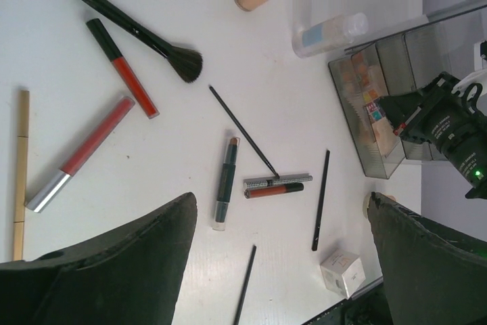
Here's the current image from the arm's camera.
- If the arm carries something sideways from the thin gold pencil at <23, 98> to the brush at <184, 57>, which direction does it move across the picture, right or left?
= right
- From the viewpoint of someone looking back toward the camera, is the brush at <184, 57> right of the thin gold pencil at <23, 98>?
= no
